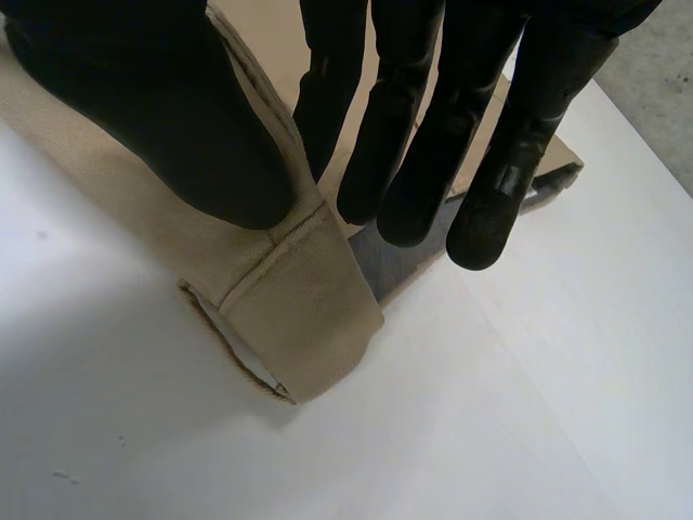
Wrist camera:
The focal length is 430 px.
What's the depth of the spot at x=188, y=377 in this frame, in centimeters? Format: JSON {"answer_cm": 15.1}
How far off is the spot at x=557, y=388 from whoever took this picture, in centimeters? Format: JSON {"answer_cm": 24.6}
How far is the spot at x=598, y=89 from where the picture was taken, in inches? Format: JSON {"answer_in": 24.3}
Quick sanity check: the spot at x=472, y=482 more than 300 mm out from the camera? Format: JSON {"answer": false}
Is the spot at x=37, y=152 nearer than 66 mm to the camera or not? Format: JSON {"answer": false}
